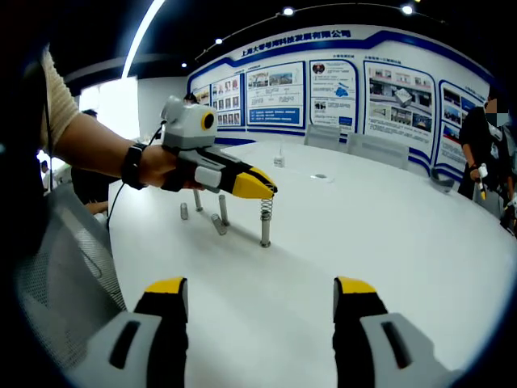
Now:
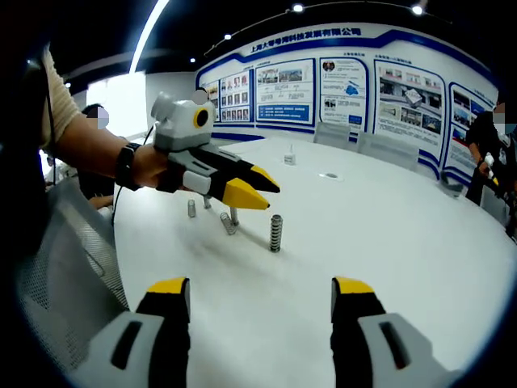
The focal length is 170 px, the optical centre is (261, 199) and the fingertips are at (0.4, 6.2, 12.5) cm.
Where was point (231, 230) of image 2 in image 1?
[222, 230]
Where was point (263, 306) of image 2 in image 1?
[259, 303]
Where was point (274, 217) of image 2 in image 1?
[264, 215]
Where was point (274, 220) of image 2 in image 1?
[264, 219]
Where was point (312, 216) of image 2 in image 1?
[303, 215]
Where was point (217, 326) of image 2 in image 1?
[214, 323]
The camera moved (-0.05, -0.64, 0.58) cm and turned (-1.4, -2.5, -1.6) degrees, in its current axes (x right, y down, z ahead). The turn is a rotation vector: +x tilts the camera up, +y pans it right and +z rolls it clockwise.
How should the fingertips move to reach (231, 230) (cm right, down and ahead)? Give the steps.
Match in image 1: (222, 230)
Lens distortion: small
With the camera's turn undone = (222, 230) rotated by (1.4, 2.5, 1.6) degrees = (229, 224)
Disparity in y = 224 - 230 = -6 px, too small to triangulate
Estimated depth ~ 27.7 cm
Right of the camera = (x - centre x) * depth / focal length = (231 - 261) * 27.7 / 170 = -4.9 cm
Down from the camera = (y - centre y) * depth / focal length = (230 - 199) * 27.7 / 170 = 5.1 cm
Offset = (right, down, depth) - fingertips = (-4.9, 5.1, 27.7) - (0.4, 6.2, 12.5) = (-5.3, -1.1, 15.2) cm
If I closed now, would that point be between the fingertips? no
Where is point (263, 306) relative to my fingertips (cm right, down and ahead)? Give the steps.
Match in image 1: (259, 303)
Lens distortion: too large to triangulate
Estimated depth ~ 16.1 cm
Right of the camera ~ 0.3 cm
Down from the camera ~ 11.8 cm
Offset = (right, down, depth) - fingertips = (0.3, 11.8, 16.1) - (0.4, 6.2, 12.5) = (-0.1, 5.6, 3.6) cm
If I closed now, would that point be between the fingertips? no
